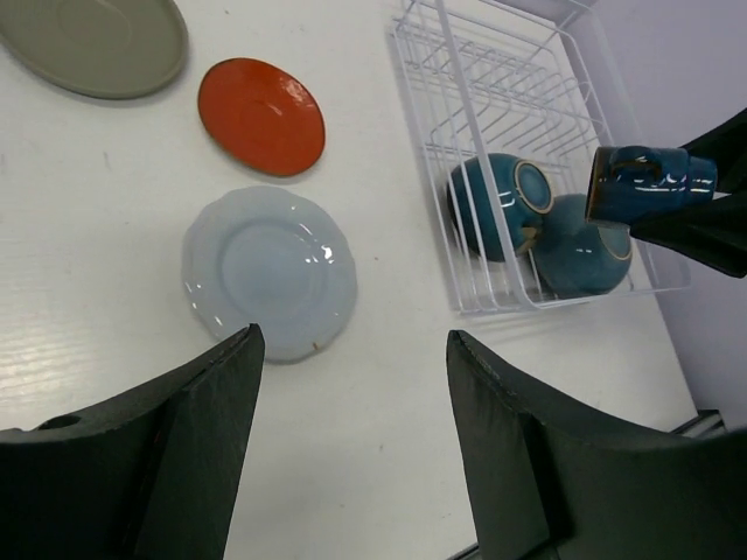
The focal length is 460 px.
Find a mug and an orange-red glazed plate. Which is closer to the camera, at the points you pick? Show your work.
Mug: at (636, 181), depth ≈ 33.4 cm
Orange-red glazed plate: at (258, 111), depth ≈ 42.7 cm
Depths: 33.4 < 42.7
Answer: mug
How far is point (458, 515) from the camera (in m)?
0.422
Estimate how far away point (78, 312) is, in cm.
31.5
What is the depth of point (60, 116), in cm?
34.5
